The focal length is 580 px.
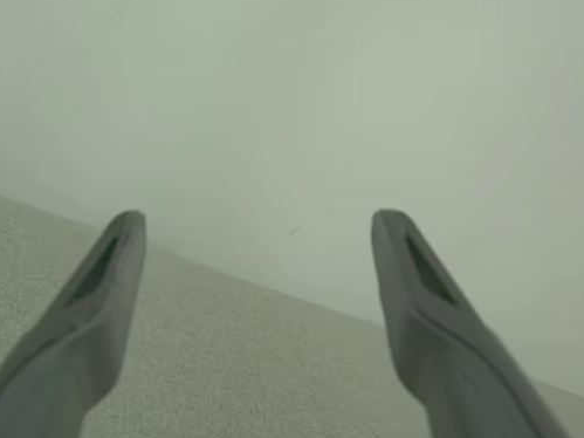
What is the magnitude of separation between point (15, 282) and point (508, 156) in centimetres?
53.4

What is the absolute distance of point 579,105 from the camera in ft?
2.119

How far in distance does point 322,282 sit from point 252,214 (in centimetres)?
12.6

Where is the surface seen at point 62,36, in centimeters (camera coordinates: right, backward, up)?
(-20.0, -47.1, 15.8)

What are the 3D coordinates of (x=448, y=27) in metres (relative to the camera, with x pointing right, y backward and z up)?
(0.154, -0.563, 0.190)

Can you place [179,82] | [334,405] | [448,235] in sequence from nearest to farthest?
[334,405] → [179,82] → [448,235]

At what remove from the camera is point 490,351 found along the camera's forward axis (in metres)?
0.075

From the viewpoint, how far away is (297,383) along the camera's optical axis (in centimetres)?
36.3

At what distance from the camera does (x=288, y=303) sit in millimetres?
467

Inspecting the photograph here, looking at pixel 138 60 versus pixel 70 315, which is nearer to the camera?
pixel 70 315

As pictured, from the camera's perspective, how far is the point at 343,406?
1.206 feet

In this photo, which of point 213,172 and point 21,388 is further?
point 213,172

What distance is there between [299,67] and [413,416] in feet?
1.048

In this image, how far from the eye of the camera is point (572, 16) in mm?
593

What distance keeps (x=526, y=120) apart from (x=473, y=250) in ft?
0.536

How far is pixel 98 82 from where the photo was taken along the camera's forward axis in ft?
1.630

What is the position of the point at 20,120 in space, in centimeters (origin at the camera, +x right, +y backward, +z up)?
(-24.7, -49.3, 8.9)

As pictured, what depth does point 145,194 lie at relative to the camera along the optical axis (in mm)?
559

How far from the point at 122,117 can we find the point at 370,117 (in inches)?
9.75

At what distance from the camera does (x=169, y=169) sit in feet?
1.816

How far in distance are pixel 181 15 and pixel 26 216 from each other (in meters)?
0.230

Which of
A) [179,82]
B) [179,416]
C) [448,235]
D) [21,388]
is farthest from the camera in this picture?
[448,235]

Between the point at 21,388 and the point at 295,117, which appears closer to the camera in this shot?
the point at 21,388
